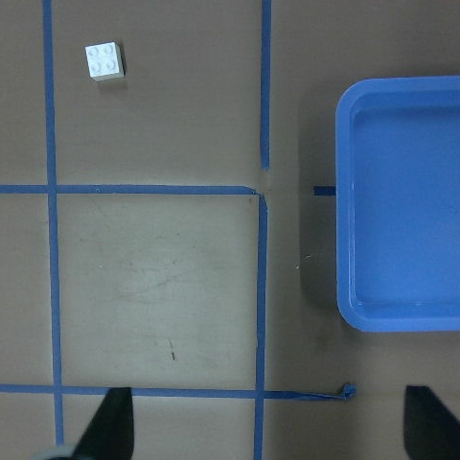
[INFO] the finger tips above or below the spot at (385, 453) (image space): above
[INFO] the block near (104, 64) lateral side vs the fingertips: left
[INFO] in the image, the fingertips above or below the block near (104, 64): below
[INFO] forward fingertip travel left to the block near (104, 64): 344 mm
